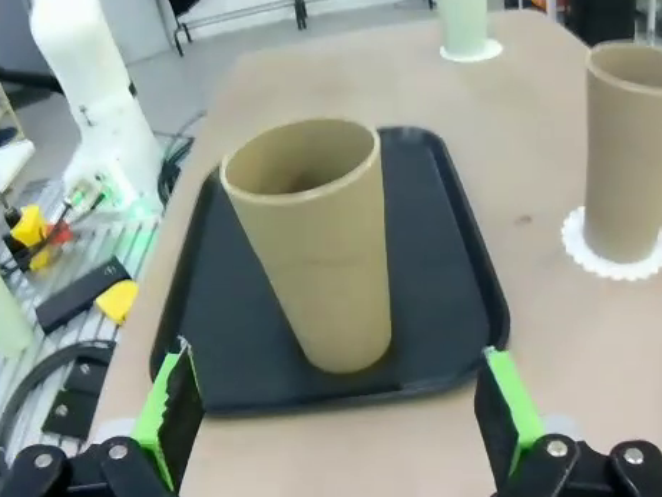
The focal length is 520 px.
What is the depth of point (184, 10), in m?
3.582
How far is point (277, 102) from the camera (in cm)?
72.1
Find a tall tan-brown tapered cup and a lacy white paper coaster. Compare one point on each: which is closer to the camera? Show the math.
Tall tan-brown tapered cup: pixel (336, 300), depth ≈ 29.4 cm
Lacy white paper coaster: pixel (591, 262), depth ≈ 38.0 cm
Comparison: 29.4 < 38.0
Closer: tall tan-brown tapered cup
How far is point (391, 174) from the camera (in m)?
0.521
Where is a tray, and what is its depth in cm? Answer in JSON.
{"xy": [254, 370], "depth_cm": 35.8}
